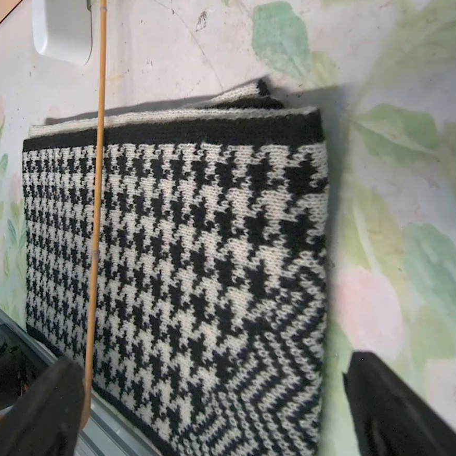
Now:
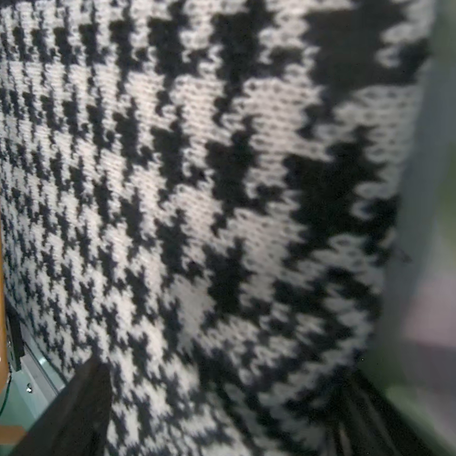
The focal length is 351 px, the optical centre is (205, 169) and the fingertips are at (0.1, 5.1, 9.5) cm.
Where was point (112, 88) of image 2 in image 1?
[190, 192]
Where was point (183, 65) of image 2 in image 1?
[233, 183]
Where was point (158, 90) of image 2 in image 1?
[219, 194]
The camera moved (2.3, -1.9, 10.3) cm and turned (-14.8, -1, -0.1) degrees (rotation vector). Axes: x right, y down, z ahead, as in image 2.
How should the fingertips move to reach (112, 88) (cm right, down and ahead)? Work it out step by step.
In image 1: (190, 192)
Lens distortion: small
Without the rotation = (190, 192) rotated by (14.8, 1, 0.1) degrees = (196, 100)
Shift in x = 196 - 112 = 84 px
Pixels from centre = 196 - 205 = -9 px
Depth = (focal length * move right - pixels from centre * move ahead) / shift = (351 * 2.3 - (-9) * 10.3) / 84 = (807.3 - (-92.7)) / 84 = 900 / 84 = 10.7 cm
Right of the camera ~ -2.9 cm
Down from the camera ~ -2.3 cm
Offset = (right, down, depth) - fingertips = (-2.9, -2.3, 10.7) - (0.1, 5.1, 9.5) = (-3.0, -7.4, 1.2) cm
If I closed now, would that point be between the fingertips? no
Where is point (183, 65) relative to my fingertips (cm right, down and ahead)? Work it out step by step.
In image 1: (233, 183)
Lens distortion: small
Without the rotation = (233, 183) rotated by (14.8, 1, 0.1) degrees = (240, 91)
Shift in x = 240 - 183 = 57 px
Pixels from centre = 240 - 205 = 35 px
Depth = (focal length * move right - pixels from centre * move ahead) / shift = (351 * 2.3 - 35 * 10.3) / 57 = (807.3 - 360.5) / 57 = 446.8 / 57 = 7.8 cm
Right of the camera = (x - centre x) * depth / focal length = (183 - 205) * 7.8 / 351 = -0.5 cm
Down from the camera = (y - centre y) * depth / focal length = (65 - 169) * 7.8 / 351 = -2.3 cm
Offset = (right, down, depth) - fingertips = (-0.5, -2.3, 7.8) - (0.1, 5.1, 9.5) = (-0.6, -7.4, -1.7) cm
If I closed now, would that point be between the fingertips? no
